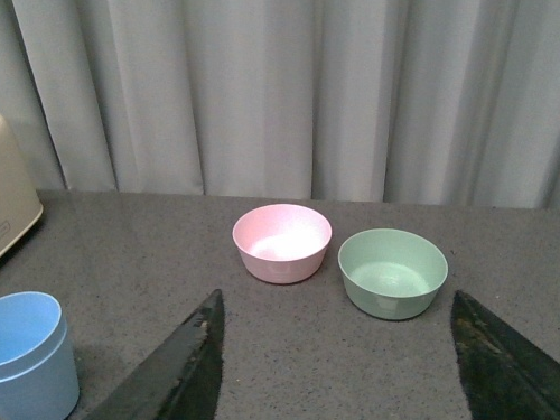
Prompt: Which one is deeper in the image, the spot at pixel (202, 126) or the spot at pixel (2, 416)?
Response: The spot at pixel (202, 126).

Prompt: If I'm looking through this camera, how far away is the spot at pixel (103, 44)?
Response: Roughly 61.9 cm.

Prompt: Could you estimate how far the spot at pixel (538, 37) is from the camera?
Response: Roughly 57.7 cm.

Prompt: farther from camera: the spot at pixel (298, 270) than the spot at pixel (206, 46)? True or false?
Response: False.

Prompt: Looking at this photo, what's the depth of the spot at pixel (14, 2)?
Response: Roughly 56.6 cm.

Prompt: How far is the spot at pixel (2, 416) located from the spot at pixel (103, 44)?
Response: Roughly 47.2 cm.

